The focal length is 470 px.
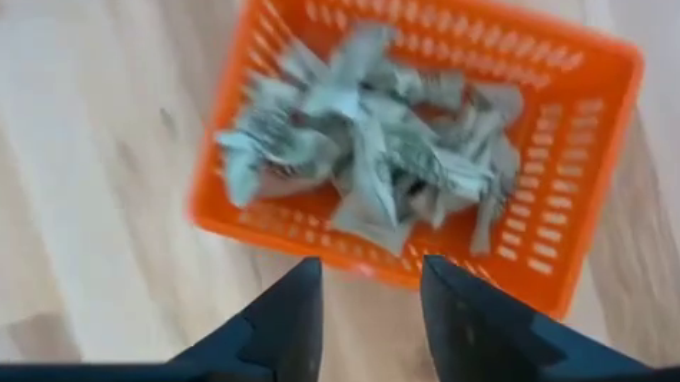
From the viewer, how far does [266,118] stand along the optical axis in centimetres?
18.0

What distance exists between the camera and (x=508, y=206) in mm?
229

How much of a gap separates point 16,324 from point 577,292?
11.37 inches

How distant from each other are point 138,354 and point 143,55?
5.96 inches

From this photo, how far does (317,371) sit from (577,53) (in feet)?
0.540

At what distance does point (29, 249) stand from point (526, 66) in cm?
25.6

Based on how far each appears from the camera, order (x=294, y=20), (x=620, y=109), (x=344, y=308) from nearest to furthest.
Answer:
(x=620, y=109), (x=294, y=20), (x=344, y=308)

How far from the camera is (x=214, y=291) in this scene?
234 millimetres

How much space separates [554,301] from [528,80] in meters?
0.102

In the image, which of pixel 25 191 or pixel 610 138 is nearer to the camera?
pixel 610 138

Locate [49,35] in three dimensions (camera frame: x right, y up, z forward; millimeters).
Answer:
(-144, 77, 226)

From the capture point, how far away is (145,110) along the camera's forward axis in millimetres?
229

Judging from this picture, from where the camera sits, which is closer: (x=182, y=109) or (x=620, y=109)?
(x=620, y=109)

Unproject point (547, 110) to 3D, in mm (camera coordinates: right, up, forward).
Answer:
(99, 38, 222)

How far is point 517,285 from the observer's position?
0.203 meters

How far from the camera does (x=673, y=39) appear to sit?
0.772 feet

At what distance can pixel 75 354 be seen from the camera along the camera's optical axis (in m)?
0.233

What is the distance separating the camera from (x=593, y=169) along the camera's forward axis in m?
0.184

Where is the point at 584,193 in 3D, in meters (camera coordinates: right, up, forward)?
(0.097, -0.001, 0.185)

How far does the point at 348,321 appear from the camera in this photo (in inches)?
9.32

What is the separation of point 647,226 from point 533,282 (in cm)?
9.0

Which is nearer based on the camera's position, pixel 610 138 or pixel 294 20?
pixel 610 138

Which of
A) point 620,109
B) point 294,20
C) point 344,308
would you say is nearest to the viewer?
point 620,109
